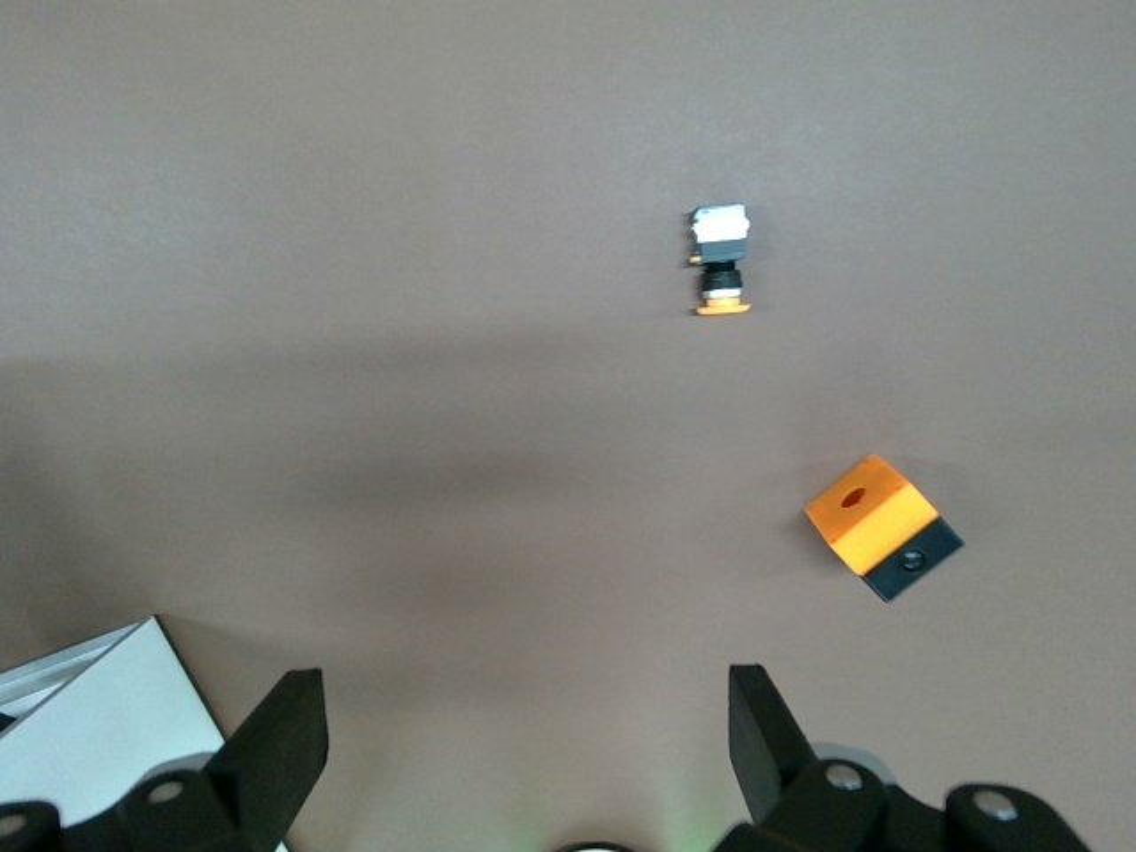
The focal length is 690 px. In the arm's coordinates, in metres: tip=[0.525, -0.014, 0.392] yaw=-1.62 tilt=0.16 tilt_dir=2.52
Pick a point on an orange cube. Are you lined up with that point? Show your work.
Orange cube: at (881, 522)
Spot straight below the gripper: (595, 382)
Gap right in the picture ≈ 0.206 m
Gap up in the picture ≈ -0.089 m
Picture right, in the arm's axes = (cos(yaw), sin(yaw)) = (cos(-1.62), sin(-1.62)) = (-0.049, -0.999)
Picture up, in the arm's axes = (-sin(yaw), cos(yaw)) = (0.999, -0.049)
Move = gap right * picture right + gap up * picture up = 0.206 * (-0.049, -0.999) + (-0.089) * (0.999, -0.049) = (-0.099, -0.201) m
Target = tip + move = (0.525, -0.014) + (-0.099, -0.201) = (0.426, -0.215) m
Length of the move = sqrt((-0.099)^2 + (-0.201)^2) = 0.224 m
Lined up (within 0.02 m)? 0.224 >= 0.02, so no
